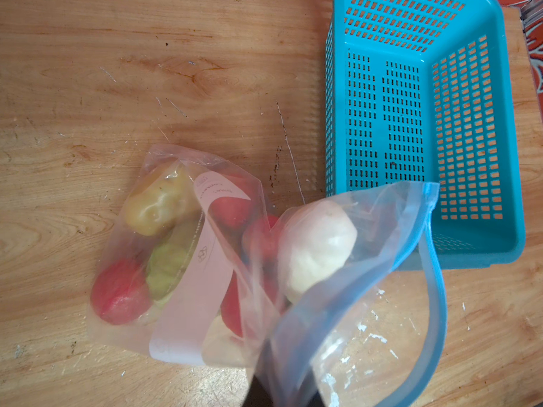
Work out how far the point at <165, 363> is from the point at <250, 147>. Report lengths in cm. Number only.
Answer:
27.2
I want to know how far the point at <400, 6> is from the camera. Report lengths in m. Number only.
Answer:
0.321
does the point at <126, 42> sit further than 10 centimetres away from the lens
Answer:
Yes.
